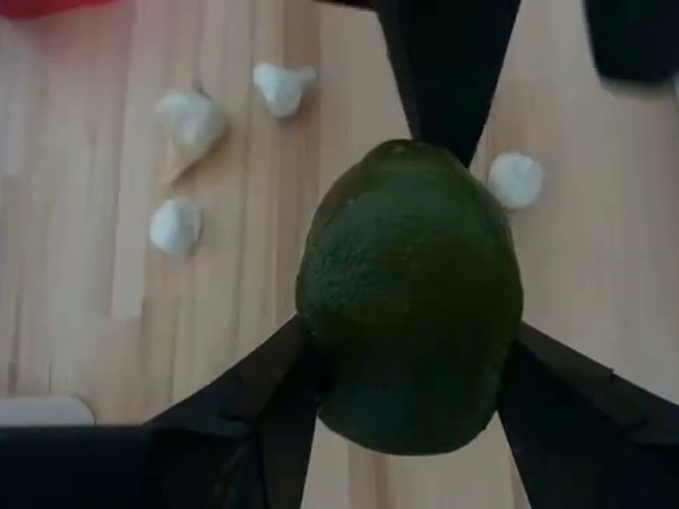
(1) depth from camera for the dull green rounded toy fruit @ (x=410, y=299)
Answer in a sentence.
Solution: The depth of the dull green rounded toy fruit @ (x=410, y=299) is 3.4 inches.
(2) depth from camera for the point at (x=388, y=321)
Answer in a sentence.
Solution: The depth of the point at (x=388, y=321) is 3.5 inches.
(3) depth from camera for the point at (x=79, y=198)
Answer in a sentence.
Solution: The depth of the point at (x=79, y=198) is 13.1 inches.
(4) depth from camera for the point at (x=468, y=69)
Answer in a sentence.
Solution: The depth of the point at (x=468, y=69) is 4.3 inches.
